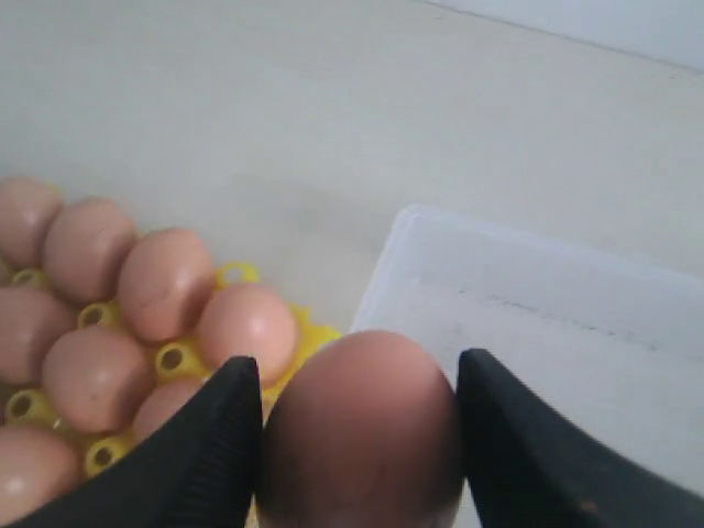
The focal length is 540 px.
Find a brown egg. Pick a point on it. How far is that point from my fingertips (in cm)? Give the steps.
Where the fingertips would meet: at (357, 395), depth ~ 12.0 cm
Brown egg: at (96, 373), depth ~ 21.5 cm
Forward = object depth - fingertip depth = 21.5 - 12.0 = 9.5 cm
Right of the fingertips ~ -10.1 cm
Down from the fingertips ~ 1.7 cm
Total distance = sqrt(forward**2 + right**2 + down**2) = sqrt(9.5**2 + (-10.1)**2 + 1.7**2) = 14.0 cm
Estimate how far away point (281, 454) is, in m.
0.10
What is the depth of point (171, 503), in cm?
6.7
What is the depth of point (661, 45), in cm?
35.6
